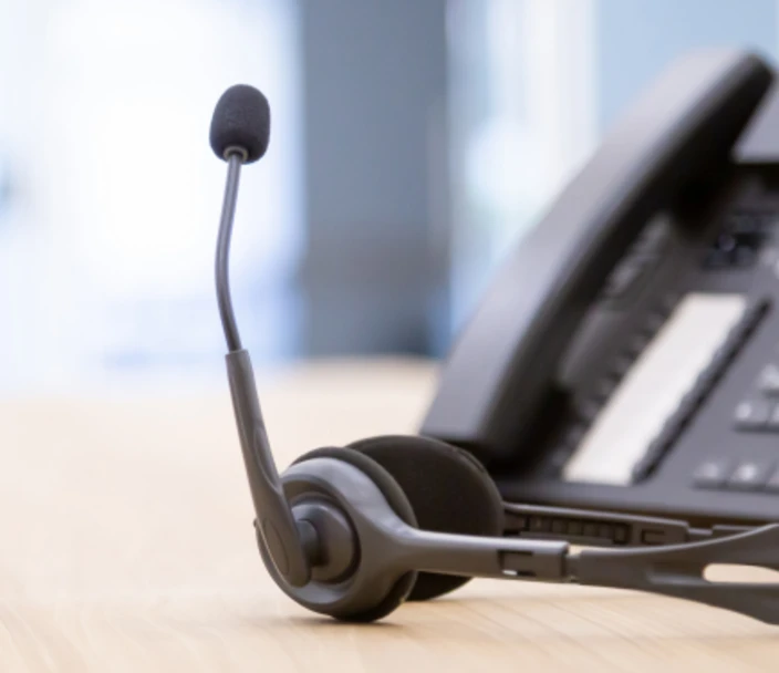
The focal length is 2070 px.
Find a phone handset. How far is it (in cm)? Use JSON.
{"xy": [587, 247], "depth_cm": 84.7}
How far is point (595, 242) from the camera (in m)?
0.85
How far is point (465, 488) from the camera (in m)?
0.63
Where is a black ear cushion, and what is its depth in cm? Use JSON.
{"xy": [397, 508], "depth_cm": 58.3}
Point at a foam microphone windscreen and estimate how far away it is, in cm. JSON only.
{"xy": [241, 122], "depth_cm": 58.9}
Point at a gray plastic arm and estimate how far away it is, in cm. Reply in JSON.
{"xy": [266, 476], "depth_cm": 56.9}
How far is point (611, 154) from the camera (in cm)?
89.7
